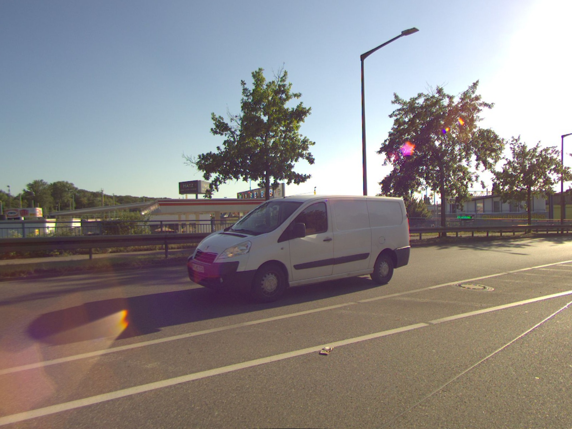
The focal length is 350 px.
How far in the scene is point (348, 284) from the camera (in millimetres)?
7535

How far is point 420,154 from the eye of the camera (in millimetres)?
19611

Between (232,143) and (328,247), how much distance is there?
7.51 m

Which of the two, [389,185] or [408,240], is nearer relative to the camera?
[408,240]

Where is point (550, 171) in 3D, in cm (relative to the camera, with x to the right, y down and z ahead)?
(2073, -326, 2736)

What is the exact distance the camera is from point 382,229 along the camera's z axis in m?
7.87

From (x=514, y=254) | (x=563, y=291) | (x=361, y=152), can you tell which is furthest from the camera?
(x=361, y=152)

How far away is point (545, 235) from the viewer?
25.6 m

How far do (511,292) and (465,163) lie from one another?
1746 centimetres

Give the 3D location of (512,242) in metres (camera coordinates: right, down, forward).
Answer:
(12.63, 1.50, 19.45)

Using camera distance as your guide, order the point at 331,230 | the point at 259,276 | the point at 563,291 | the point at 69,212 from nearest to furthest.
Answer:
the point at 259,276 → the point at 331,230 → the point at 563,291 → the point at 69,212

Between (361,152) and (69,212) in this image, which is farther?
(69,212)

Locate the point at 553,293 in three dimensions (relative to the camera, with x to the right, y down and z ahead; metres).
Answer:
(5.49, 1.57, 7.14)

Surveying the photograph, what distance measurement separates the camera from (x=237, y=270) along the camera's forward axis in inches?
262

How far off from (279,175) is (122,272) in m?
7.11

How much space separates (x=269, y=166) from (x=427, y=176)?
10.7 metres

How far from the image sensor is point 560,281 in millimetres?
8401

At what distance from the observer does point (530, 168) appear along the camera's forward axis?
27882 mm

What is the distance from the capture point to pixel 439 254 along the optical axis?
44.2 feet

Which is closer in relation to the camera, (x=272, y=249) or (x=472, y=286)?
(x=272, y=249)

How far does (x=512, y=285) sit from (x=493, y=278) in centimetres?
89

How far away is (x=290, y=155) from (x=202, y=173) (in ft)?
13.4

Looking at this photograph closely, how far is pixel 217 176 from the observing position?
39.4ft
